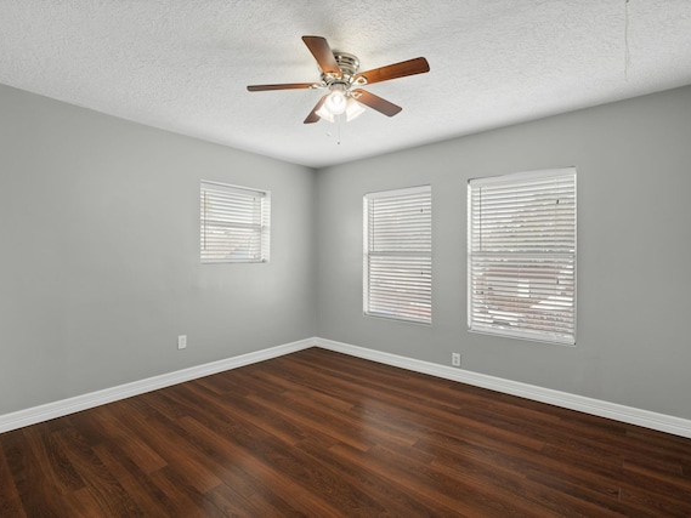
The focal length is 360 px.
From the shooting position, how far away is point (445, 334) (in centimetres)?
386

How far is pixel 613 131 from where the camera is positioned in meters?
2.94

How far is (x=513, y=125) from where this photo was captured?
343 cm

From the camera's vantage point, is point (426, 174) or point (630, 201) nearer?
point (630, 201)

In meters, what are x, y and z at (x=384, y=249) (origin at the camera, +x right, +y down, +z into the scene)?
(0.47, -0.12, 4.49)

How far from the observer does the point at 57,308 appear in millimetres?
2808

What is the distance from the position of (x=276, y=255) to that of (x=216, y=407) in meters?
2.04

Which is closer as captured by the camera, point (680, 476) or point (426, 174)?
point (680, 476)

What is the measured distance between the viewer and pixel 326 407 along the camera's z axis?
3.08m

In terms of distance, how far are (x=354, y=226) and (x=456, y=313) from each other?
1704 mm

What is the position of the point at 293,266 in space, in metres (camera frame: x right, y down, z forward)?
(-0.71, 0.10, 4.82)

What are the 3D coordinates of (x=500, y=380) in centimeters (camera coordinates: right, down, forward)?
(147, 116, 348)

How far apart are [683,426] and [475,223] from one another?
7.14 ft

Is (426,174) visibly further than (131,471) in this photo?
Yes

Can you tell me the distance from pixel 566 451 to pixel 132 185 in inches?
159

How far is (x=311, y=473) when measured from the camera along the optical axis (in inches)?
84.3

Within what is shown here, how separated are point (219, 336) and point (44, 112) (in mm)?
2552

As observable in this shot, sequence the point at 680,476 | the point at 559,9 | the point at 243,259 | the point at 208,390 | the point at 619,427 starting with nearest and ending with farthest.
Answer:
the point at 559,9, the point at 680,476, the point at 619,427, the point at 208,390, the point at 243,259

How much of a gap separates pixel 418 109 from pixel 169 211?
254 centimetres

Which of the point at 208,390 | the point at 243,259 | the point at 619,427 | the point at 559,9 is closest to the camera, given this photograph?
the point at 559,9

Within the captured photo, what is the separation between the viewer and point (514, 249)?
11.3 feet

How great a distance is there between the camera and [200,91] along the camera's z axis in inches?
105

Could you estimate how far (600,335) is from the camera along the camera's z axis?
3.00m
